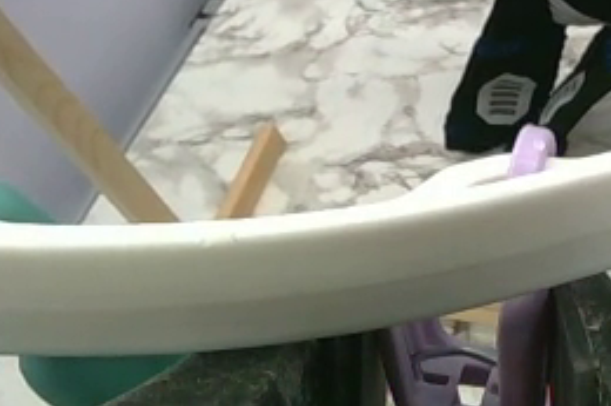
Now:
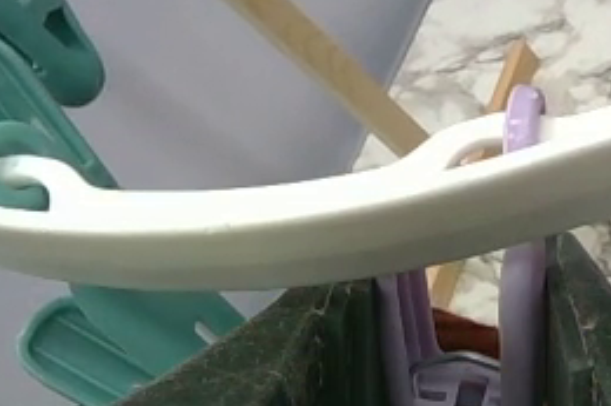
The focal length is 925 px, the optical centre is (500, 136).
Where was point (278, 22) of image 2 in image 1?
[29, 82]
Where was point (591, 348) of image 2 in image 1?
on the gripper
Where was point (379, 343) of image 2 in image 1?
on the gripper
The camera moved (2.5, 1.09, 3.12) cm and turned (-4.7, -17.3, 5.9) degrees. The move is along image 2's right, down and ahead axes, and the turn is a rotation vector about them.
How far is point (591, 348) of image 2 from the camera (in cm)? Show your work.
Match in image 1: it moves with the camera, so can't triangulate
Depth: about 9.3 cm
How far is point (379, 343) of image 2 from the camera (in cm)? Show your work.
Match in image 1: it moves with the camera, so can't triangulate
Depth: about 12.1 cm
